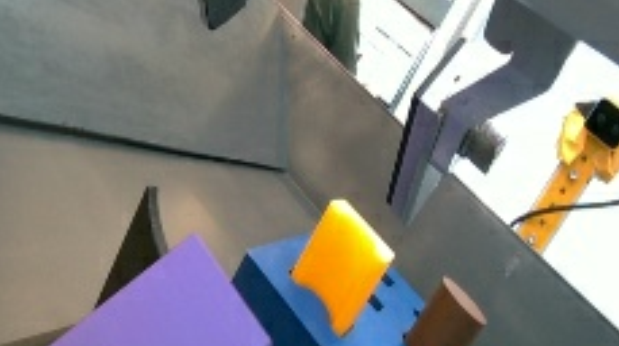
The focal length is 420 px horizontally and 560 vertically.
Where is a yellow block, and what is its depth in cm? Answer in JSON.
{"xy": [344, 260], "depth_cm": 29.6}
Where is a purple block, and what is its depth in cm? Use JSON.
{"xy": [179, 341], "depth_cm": 16.1}
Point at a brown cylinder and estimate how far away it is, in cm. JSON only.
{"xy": [452, 320], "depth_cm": 31.8}
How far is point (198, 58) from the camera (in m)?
0.49
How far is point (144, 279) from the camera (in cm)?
17.2
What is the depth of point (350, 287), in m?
0.28
